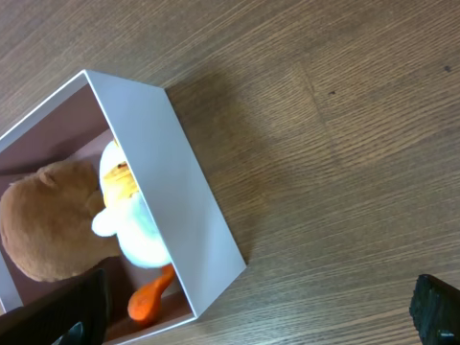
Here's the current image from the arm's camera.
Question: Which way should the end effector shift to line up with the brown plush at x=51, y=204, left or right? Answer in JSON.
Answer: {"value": "left"}

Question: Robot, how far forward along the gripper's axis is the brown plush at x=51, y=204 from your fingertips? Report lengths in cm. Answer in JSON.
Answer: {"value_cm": 16.6}

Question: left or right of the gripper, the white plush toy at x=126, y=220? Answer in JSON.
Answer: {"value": "left"}

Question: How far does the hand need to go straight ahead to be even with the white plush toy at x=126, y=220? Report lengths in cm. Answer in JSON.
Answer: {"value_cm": 14.0}

